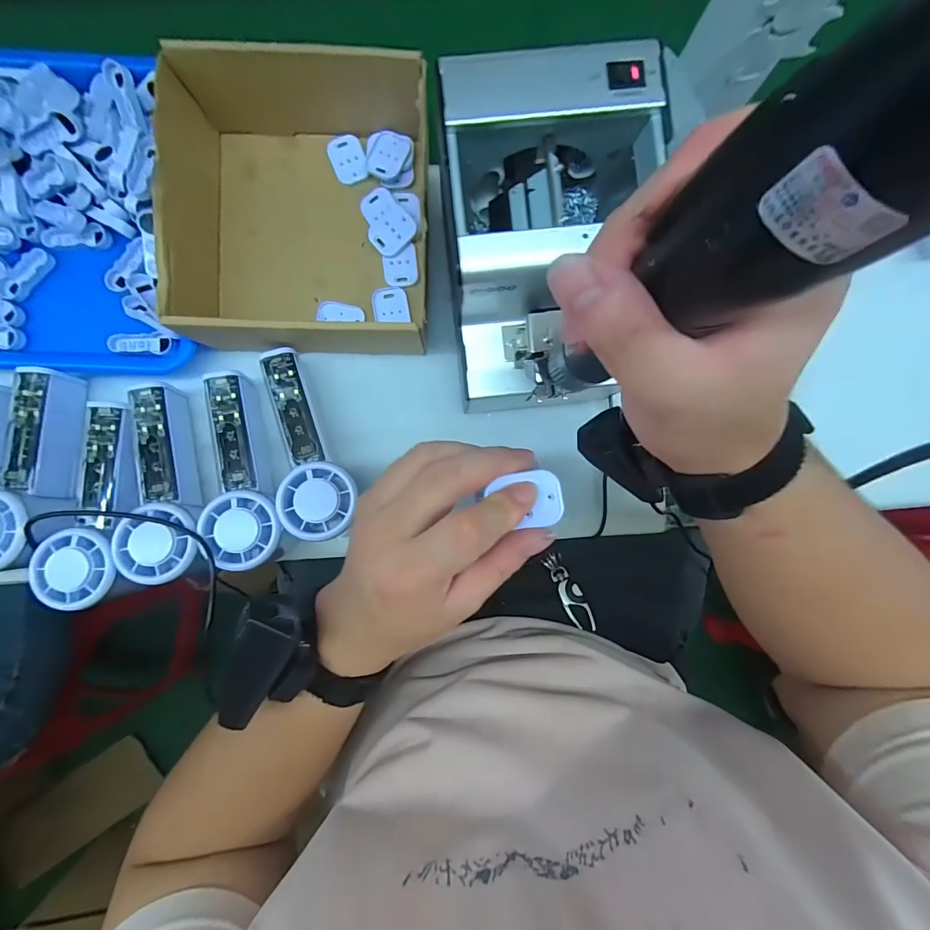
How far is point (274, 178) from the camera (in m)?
0.293
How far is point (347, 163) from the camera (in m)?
0.347
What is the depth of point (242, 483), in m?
0.297
